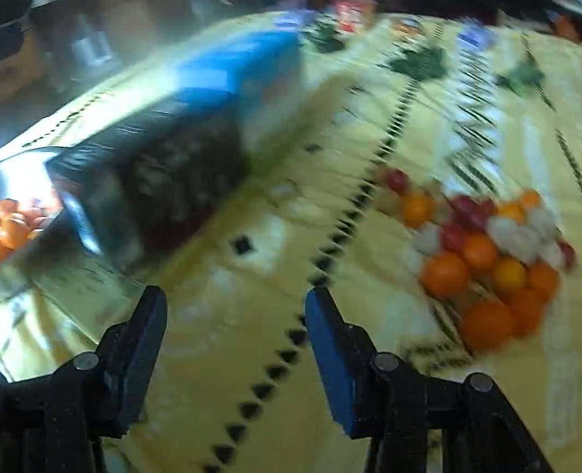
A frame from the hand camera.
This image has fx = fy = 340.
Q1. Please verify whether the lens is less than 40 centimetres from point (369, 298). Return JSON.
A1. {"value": true}

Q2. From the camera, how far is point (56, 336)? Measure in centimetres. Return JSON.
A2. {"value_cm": 24.3}

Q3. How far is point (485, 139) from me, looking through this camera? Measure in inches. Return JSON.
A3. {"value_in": 17.7}

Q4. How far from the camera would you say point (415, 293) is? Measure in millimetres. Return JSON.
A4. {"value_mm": 280}

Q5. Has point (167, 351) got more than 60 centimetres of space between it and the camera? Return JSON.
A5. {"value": false}

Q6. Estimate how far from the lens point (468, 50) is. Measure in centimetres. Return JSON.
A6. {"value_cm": 77.7}

